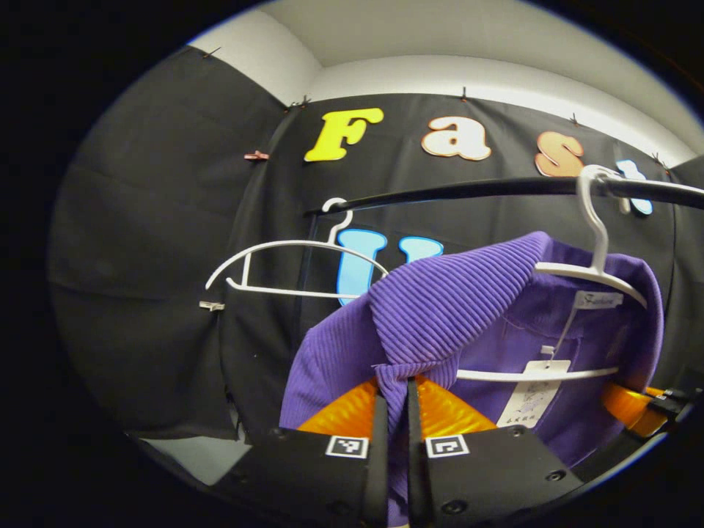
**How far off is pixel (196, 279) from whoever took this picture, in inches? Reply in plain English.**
The camera sees pixel (196, 279) at a depth of 31.1 in.

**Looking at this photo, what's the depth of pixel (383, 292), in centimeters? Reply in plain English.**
The distance between the lens and pixel (383, 292) is 11.5 cm.

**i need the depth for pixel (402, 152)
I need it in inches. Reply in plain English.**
The depth of pixel (402, 152) is 26.4 in.

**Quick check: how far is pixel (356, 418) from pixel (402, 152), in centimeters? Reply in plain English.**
A straight line from pixel (356, 418) to pixel (402, 152) would be 77.8 cm long.

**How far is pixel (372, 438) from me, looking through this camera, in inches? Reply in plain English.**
The depth of pixel (372, 438) is 2.6 in.

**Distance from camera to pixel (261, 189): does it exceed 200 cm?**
no

